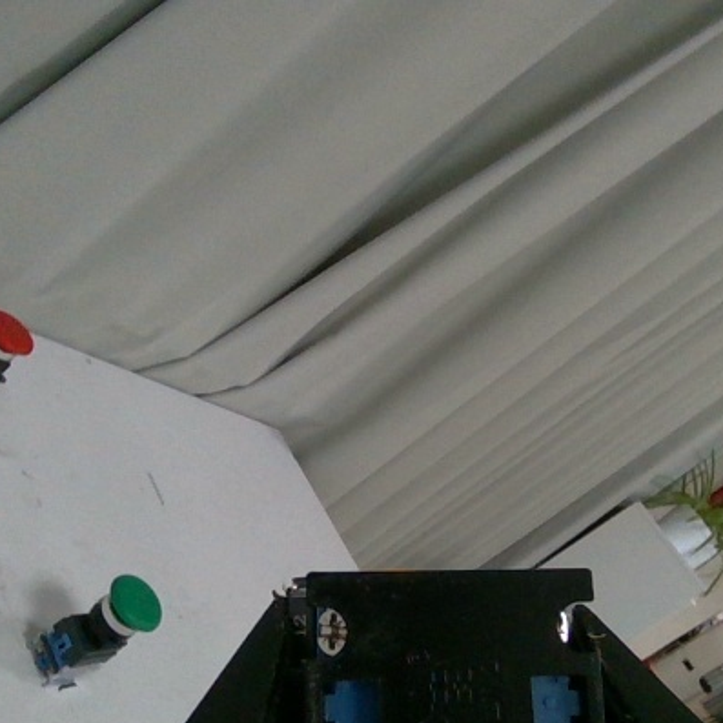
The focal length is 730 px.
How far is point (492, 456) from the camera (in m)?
1.272
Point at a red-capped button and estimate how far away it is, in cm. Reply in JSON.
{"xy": [6, 332], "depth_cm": 49.1}
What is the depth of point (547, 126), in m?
0.717
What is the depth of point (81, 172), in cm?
51.8
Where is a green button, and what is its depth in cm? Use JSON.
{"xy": [135, 605], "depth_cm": 43.1}
